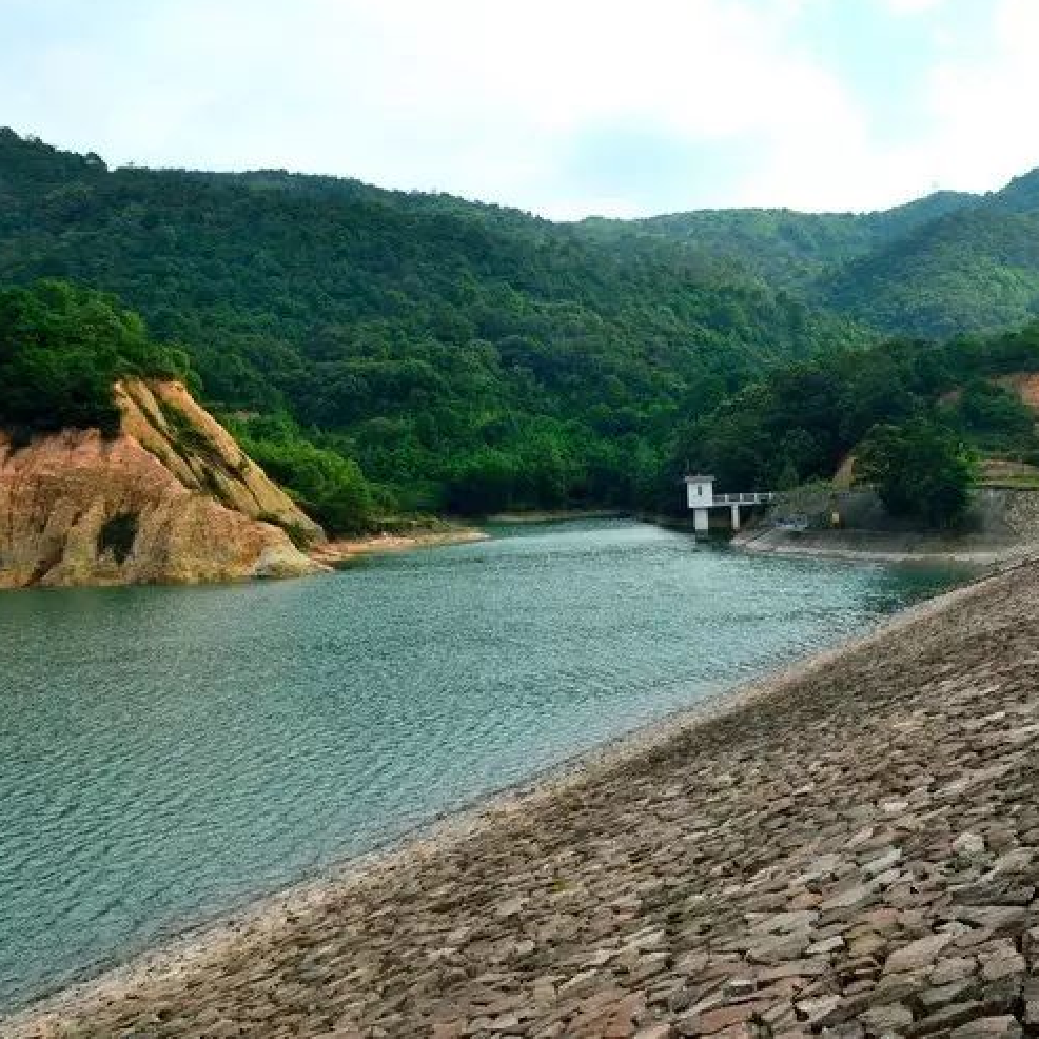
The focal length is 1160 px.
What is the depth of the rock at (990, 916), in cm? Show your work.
Edges: (955, 917), (1022, 918)
Real size ≈ 33.7 cm
Size in the image = √((1022 - 955)² + (918 - 917)²) = 67 px
Distance = focal length × real size / size in the image = 1160 × 33.7 / 67 = 583.5 cm
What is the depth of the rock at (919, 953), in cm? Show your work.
Edges: (883, 969), (952, 940)
Real size ≈ 36.6 cm
Size in the image = √((952 - 883)² + (969 - 940)²) = 75 px
Distance = focal length × real size / size in the image = 1160 × 36.6 / 75 = 566.1 cm
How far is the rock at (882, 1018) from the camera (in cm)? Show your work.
Edges: (858, 1020), (913, 1020)
Real size ≈ 24.5 cm
Size in the image = 913 - 858 = 55 px
Distance = focal length × real size / size in the image = 1160 × 24.5 / 55 = 516.7 cm
